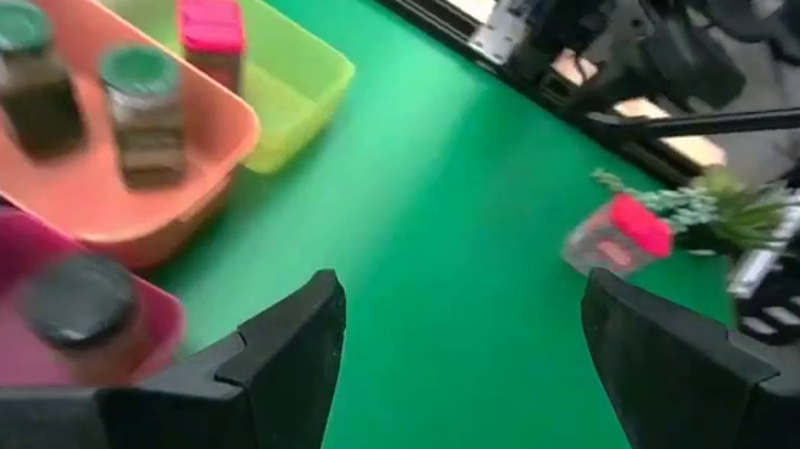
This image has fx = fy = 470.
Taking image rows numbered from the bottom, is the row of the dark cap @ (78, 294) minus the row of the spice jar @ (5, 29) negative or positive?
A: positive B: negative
B: negative
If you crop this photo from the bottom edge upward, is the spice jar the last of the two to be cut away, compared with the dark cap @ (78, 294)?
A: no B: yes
B: yes
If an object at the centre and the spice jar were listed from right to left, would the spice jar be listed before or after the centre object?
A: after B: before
A: after
